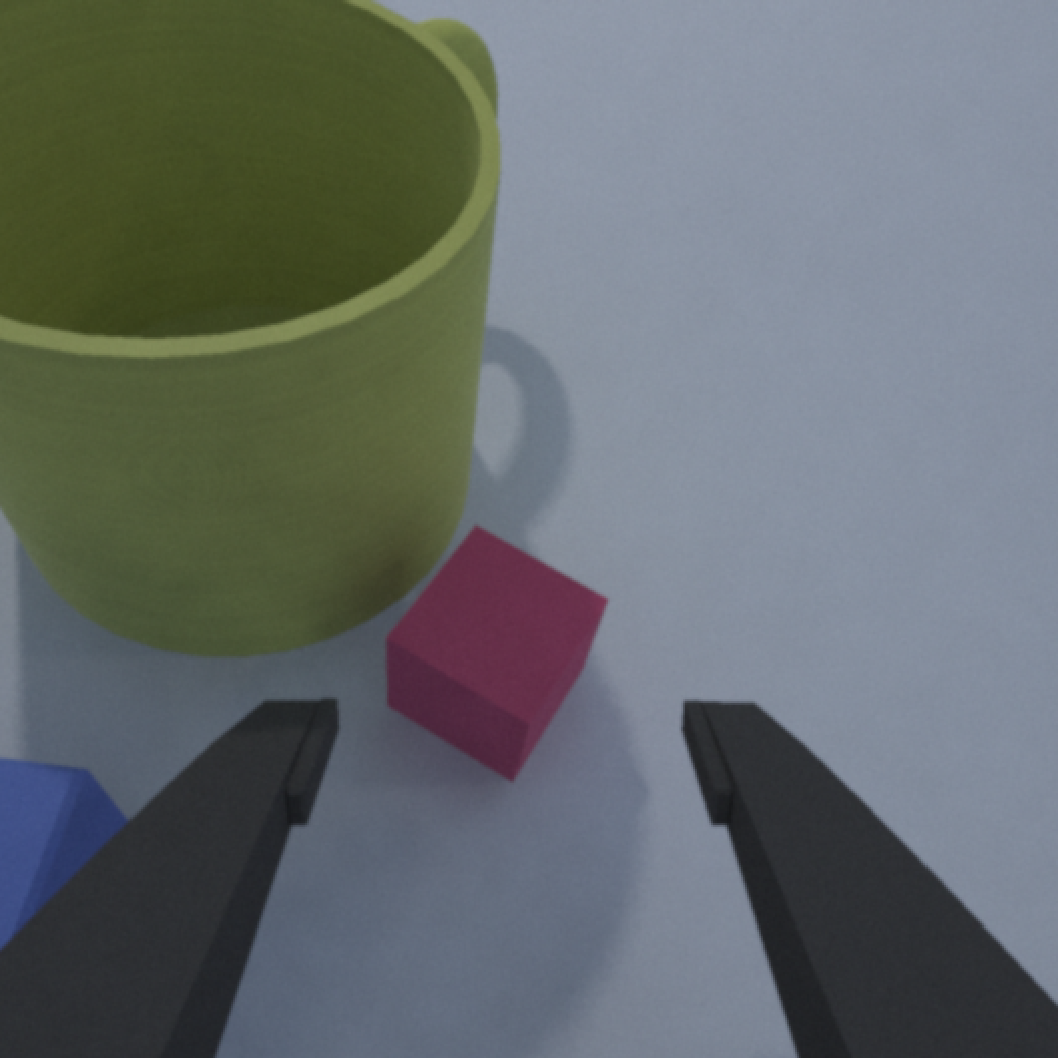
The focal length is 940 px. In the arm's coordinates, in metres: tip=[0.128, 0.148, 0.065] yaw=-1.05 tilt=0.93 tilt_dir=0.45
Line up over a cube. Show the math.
Cube: pixel (490, 651)
Spot straight below the gripper: (489, 801)
Error right in the picture ≈ -0.002 m
Error up in the picture ≈ 0.016 m
Picture right, in the arm's axes = (cos(yaw), sin(yaw)) = (cos(-1.05), sin(-1.05)) = (0.498, -0.867)
Picture up, in the arm's axes = (-sin(yaw), cos(yaw)) = (0.867, 0.498)
Move = error right * picture right + error up * picture up = -0.002 * (0.498, -0.867) + 0.016 * (0.867, 0.498) = (0.013, 0.010) m
Goal = tip + move = (0.128, 0.148) + (0.013, 0.010) = (0.141, 0.158) m
Length of the move = sqrt(0.013^2 + 0.010^2) = 0.016 m
Lined up already (within 0.02 m)? 0.016 < 0.02, so yes
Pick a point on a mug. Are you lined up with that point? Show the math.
Mug: pixel (187, 233)
Spot straight below the gripper: (489, 801)
Error right in the picture ≈ -0.068 m
Error up in the picture ≈ 0.111 m
Picture right, in the arm's axes = (cos(yaw), sin(yaw)) = (cos(-1.05), sin(-1.05)) = (0.498, -0.867)
Picture up, in the arm's axes = (-sin(yaw), cos(yaw)) = (0.867, 0.498)
Move = error right * picture right + error up * picture up = -0.068 * (0.498, -0.867) + 0.111 * (0.867, 0.498) = (0.062, 0.114) m
Goal = tip + move = (0.128, 0.148) + (0.062, 0.114) = (0.190, 0.262) m
Length of the move = sqrt(0.062^2 + 0.114^2) = 0.130 m
Lined up (within 0.02 m)? 0.130 >= 0.02, so no
